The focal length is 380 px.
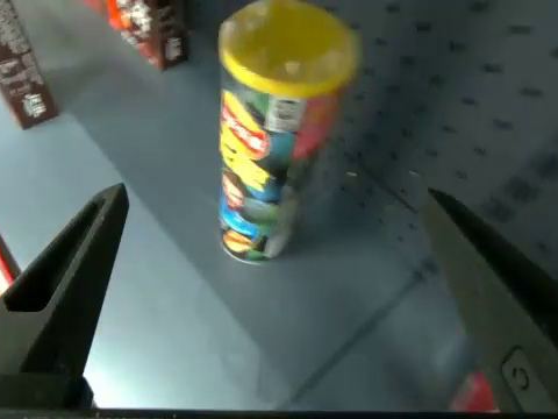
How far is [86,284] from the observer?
8.7 cm

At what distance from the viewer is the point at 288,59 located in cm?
20.4

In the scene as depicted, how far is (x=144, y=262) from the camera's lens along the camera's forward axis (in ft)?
1.153

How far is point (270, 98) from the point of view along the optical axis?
0.668 feet

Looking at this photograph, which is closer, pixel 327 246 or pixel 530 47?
pixel 530 47

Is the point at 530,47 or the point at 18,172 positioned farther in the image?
the point at 18,172

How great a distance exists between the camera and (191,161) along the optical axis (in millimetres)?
429

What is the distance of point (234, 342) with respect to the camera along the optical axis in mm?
325

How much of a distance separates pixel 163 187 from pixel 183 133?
0.280ft

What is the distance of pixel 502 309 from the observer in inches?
3.36

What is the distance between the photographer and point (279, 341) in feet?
1.089

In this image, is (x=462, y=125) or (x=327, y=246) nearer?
(x=462, y=125)

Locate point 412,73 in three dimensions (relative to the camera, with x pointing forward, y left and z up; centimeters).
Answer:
(29.3, -9.9, 10.1)

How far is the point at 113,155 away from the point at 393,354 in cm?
35.2

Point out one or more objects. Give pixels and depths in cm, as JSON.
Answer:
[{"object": "can", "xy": [269, 151], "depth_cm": 23.6}]

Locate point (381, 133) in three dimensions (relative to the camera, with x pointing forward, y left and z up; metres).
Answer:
(0.344, -0.090, 0.067)

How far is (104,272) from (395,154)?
0.297 m

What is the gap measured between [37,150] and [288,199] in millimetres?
307
